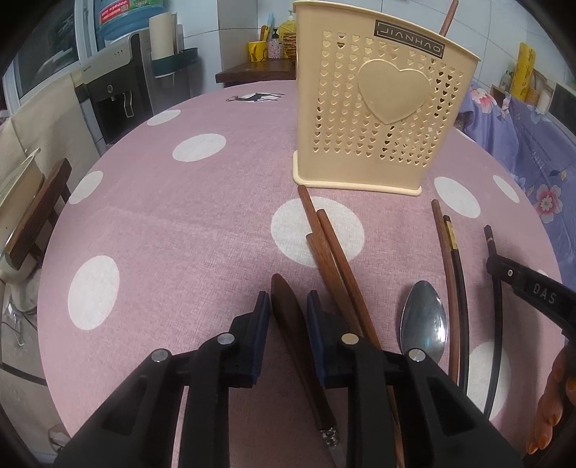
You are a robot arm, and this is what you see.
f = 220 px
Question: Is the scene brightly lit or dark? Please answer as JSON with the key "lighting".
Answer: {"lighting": "brightly lit"}

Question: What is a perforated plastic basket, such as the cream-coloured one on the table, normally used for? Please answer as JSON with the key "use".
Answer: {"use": "storing or carrying household items"}

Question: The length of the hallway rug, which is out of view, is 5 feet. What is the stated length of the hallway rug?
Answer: 5 feet

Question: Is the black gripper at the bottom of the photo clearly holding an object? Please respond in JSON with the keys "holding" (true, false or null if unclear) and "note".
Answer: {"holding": null, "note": "A dark, slender object with a rounded tip lies between the black fingers, but it is unclear whether they are gripping it."}

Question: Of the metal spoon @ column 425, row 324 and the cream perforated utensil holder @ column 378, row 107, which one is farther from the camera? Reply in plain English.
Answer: The cream perforated utensil holder is farther.

